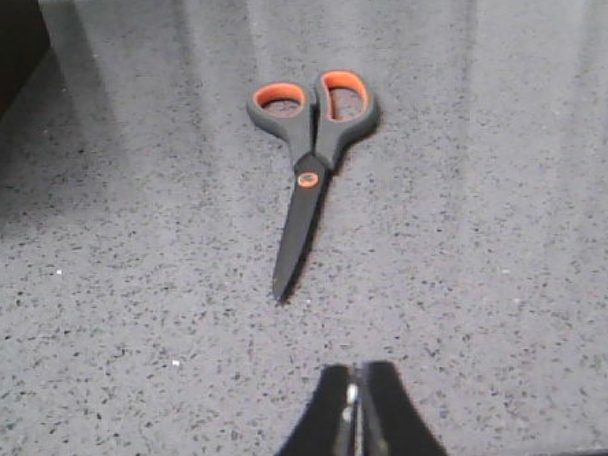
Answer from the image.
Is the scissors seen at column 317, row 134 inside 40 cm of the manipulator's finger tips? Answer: Yep
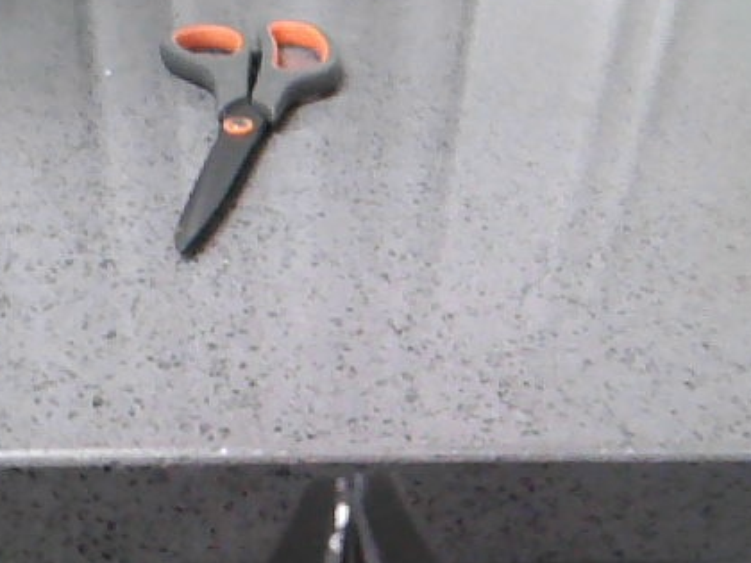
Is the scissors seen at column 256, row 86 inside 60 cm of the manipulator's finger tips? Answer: Yep
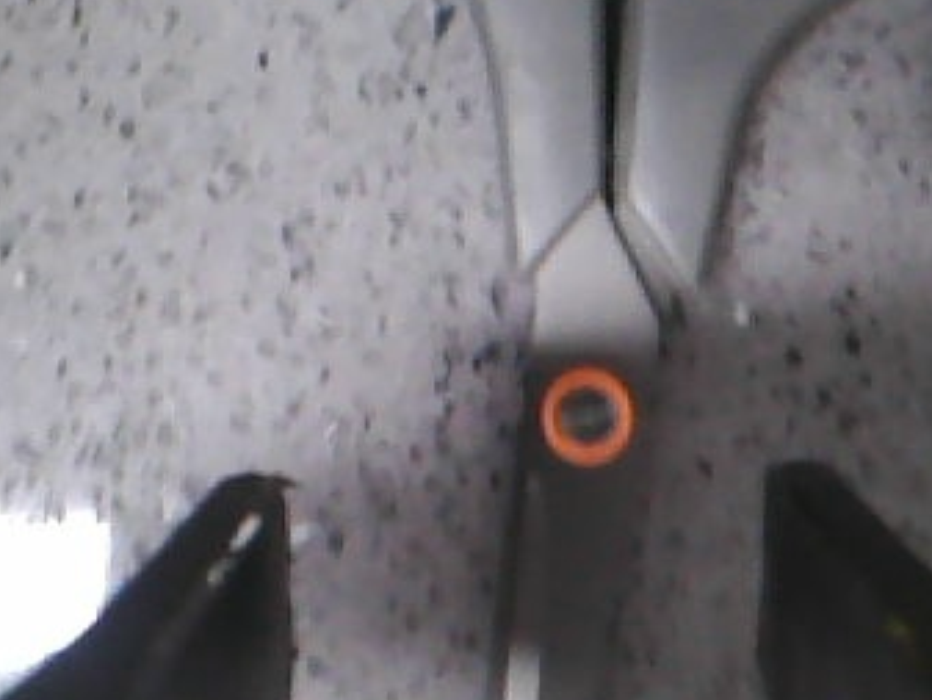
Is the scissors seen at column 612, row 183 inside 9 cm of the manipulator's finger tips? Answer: Yep
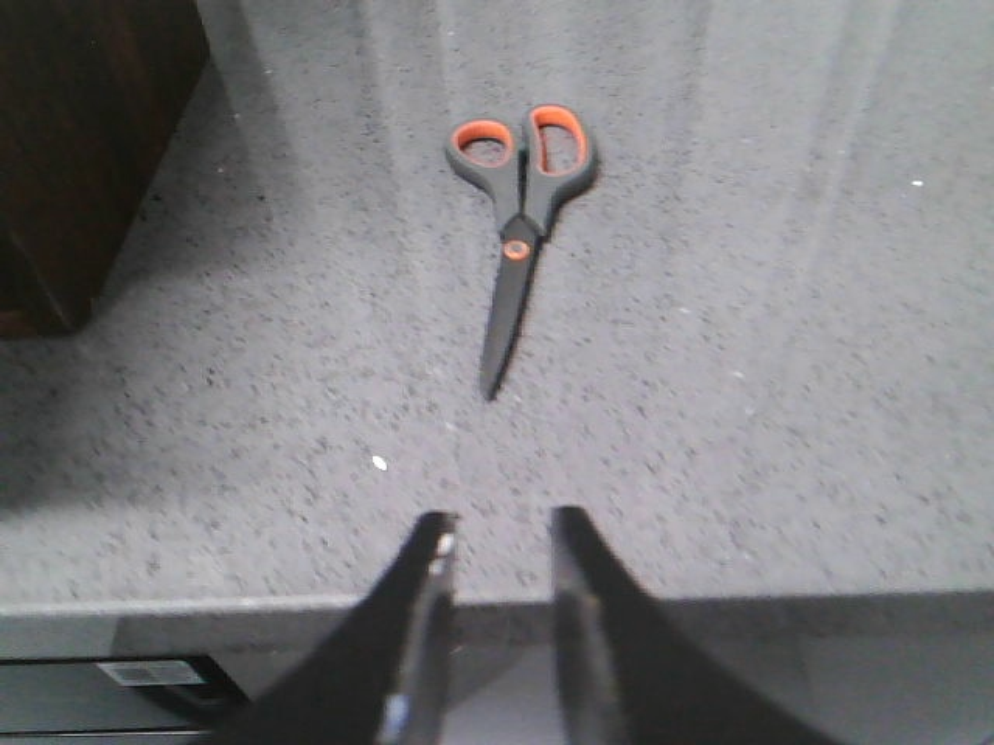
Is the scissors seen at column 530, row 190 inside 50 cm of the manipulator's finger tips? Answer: Yep
